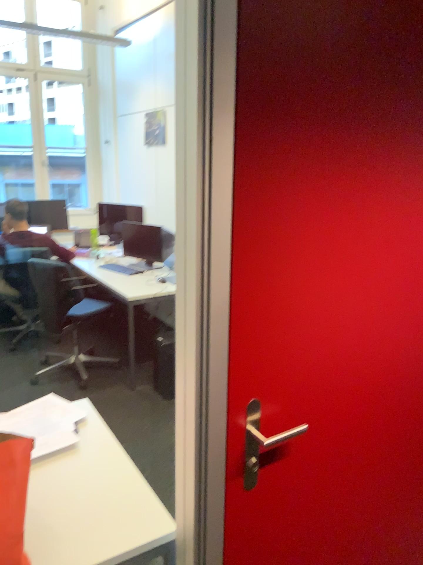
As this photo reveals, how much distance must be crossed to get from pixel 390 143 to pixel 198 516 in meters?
0.98

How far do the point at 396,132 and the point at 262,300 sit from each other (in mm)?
535

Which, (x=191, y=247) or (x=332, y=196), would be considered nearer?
(x=191, y=247)

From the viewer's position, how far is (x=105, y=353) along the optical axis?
401 centimetres

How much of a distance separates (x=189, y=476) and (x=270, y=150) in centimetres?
72

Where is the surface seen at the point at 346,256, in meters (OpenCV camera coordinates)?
(0.33, -0.05, 1.13)

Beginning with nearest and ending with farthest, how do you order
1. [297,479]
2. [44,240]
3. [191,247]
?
1. [191,247]
2. [297,479]
3. [44,240]

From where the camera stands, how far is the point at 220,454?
3.43ft

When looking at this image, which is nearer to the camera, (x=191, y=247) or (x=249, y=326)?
(x=191, y=247)

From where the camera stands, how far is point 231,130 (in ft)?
2.92

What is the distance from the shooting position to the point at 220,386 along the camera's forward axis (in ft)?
3.29

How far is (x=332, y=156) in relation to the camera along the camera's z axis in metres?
1.04

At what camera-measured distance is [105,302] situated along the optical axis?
11.7 ft

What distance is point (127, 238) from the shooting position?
4363 millimetres

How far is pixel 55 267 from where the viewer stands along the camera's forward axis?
11.6 ft

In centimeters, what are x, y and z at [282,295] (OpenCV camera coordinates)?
(16, 4, 104)

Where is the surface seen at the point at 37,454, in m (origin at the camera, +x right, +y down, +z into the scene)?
(-0.56, 0.58, 1.51)

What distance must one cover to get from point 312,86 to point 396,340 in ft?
2.47

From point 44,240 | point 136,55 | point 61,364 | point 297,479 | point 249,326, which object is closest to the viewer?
point 249,326

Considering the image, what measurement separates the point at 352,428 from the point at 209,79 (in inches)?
39.2

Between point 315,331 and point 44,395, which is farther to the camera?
point 44,395

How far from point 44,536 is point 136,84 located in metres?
4.29

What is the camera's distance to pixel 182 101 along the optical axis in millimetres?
889
